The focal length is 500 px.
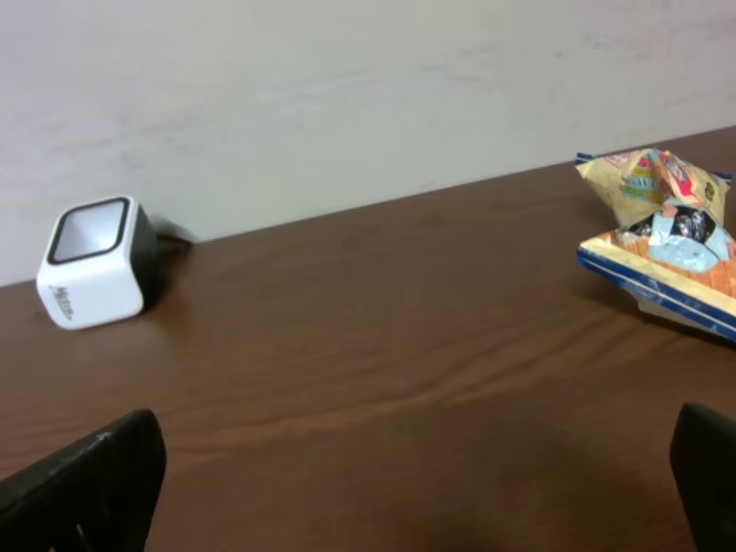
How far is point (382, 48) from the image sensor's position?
50.2 cm

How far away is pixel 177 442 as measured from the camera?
34.6 centimetres

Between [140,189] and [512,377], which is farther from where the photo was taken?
[140,189]

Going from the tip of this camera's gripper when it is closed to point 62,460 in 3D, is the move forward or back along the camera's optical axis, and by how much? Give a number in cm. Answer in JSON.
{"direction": "back", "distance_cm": 1.9}

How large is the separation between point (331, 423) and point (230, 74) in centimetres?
37.1

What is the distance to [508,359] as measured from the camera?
333mm

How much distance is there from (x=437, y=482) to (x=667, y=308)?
175mm

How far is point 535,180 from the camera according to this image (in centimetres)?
56.2

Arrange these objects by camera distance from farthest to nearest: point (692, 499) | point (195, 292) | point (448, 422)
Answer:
point (195, 292), point (448, 422), point (692, 499)

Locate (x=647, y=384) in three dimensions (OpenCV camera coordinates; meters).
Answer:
(0.170, 0.066, 0.286)

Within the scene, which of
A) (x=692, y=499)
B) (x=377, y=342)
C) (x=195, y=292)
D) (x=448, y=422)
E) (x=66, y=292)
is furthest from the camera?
(x=195, y=292)

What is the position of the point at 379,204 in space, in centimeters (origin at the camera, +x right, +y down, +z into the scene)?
(1.5, -8.6, 60.1)

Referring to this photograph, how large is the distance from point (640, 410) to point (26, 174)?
2.047ft

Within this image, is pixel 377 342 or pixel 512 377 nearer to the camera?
pixel 512 377

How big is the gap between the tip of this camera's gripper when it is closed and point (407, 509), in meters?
0.188

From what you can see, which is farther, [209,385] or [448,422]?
[209,385]

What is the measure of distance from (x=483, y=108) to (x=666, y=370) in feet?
1.158

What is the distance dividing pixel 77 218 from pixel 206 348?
214mm

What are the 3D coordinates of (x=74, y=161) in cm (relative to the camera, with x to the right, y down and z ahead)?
(-31.1, -12.2, 55.6)

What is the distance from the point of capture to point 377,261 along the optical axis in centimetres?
48.8

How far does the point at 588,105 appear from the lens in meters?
0.545

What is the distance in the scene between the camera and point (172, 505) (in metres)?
0.302

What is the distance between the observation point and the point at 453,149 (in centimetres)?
56.1

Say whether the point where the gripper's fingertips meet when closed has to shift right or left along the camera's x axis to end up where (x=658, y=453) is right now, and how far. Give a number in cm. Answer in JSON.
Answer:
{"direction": "right", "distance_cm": 14.5}

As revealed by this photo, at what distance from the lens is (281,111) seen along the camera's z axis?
530 millimetres

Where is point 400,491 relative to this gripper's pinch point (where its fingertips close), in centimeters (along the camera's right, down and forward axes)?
(1.0, 8.3, 17.6)

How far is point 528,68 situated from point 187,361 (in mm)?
446
